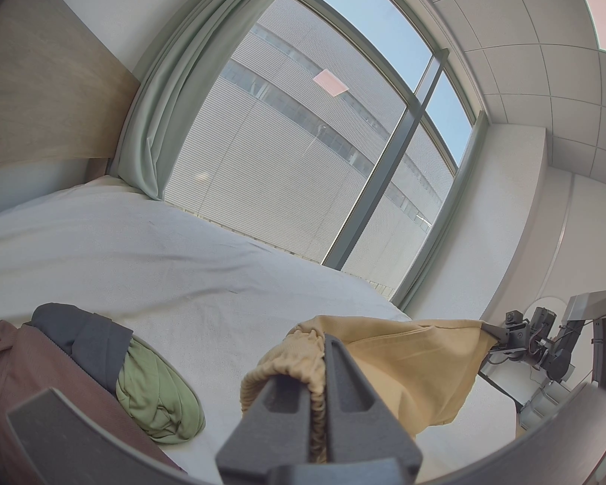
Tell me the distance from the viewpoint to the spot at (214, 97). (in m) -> approx. 0.872 m
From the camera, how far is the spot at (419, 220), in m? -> approx. 1.859 m
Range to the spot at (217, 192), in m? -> approx. 1.087 m
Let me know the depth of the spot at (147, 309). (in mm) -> approx. 302 mm
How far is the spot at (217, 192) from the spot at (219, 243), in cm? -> approx. 43.9 cm
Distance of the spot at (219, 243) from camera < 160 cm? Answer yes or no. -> yes
